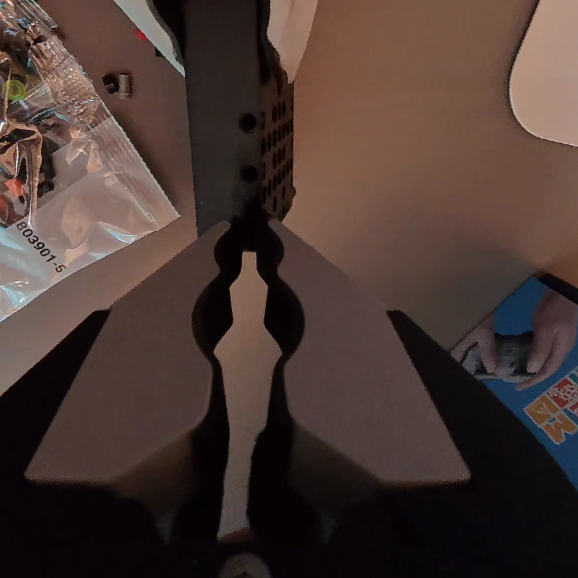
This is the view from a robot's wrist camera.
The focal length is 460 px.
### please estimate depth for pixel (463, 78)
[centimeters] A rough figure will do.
Around 22 cm.

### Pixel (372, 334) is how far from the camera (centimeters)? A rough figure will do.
Around 9 cm.

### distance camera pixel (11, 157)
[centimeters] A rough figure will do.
Around 18 cm.

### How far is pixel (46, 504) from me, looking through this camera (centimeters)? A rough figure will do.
Around 6 cm.

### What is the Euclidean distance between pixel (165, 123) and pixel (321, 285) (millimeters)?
Around 139 mm.

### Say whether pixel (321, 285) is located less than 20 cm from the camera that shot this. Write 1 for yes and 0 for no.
1

